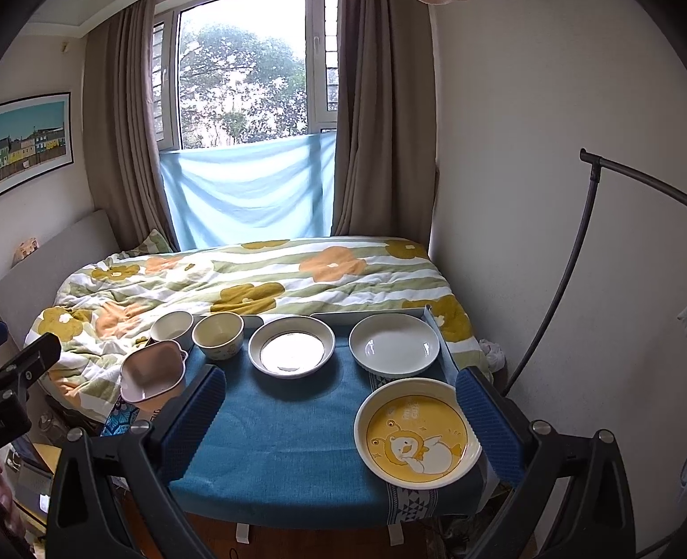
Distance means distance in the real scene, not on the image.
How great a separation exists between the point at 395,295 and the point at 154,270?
121.6 centimetres

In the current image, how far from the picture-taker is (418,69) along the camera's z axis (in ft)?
3.598

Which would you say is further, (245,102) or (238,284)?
(245,102)

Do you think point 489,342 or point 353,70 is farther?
point 353,70

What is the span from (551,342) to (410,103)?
127.8 cm

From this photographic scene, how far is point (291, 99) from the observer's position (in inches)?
53.43

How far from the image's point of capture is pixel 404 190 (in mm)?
1444

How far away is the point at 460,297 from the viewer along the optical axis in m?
1.174

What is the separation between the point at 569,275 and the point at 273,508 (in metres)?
0.603

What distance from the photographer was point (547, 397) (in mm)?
574

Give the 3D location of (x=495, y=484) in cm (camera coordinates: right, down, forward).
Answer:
(22.5, 29.7, 26.7)

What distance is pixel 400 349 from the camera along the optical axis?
0.529 m

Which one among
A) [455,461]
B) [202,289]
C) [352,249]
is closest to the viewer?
[455,461]

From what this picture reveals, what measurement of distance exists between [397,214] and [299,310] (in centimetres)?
92.3

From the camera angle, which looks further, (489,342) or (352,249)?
(352,249)

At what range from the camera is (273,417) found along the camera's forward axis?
0.399 meters

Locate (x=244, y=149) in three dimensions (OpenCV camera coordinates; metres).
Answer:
(-0.595, -0.793, 1.445)

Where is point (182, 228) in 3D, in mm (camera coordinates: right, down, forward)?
(-1104, -364, 1625)

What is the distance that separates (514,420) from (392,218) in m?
1.580

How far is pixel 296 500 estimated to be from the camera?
0.272m

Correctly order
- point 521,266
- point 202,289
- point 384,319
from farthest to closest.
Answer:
1. point 202,289
2. point 521,266
3. point 384,319

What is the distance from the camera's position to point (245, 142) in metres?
1.447

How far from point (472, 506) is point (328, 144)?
1.688 meters
